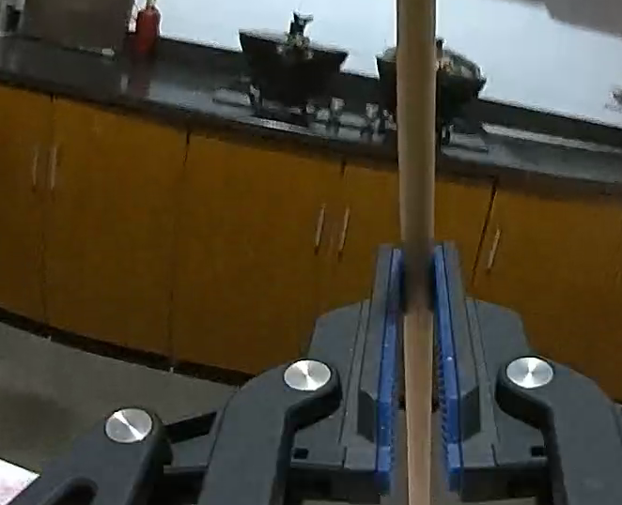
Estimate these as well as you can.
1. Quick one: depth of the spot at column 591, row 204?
About 4.5 ft.
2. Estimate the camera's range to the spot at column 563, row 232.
About 4.6 ft.
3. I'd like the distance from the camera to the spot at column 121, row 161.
About 4.5 ft.
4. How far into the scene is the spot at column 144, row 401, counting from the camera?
About 4.9 ft.
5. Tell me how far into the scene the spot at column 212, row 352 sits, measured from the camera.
About 5.2 ft.
